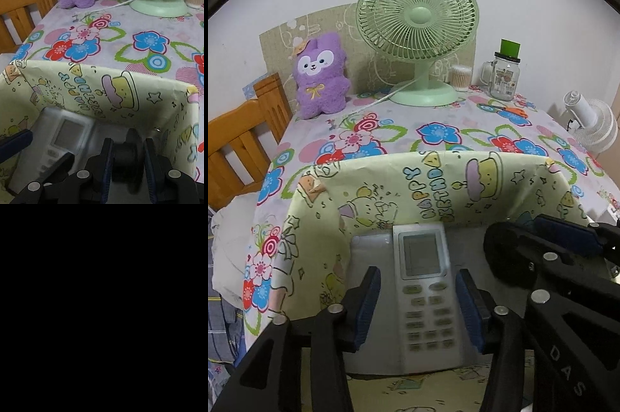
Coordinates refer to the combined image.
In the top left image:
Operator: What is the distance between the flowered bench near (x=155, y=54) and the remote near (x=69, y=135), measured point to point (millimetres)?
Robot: 202
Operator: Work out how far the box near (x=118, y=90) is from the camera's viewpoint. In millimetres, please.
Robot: 139
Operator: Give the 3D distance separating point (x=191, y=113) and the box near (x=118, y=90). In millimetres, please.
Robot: 64
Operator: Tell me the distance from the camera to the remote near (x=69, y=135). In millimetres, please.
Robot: 190
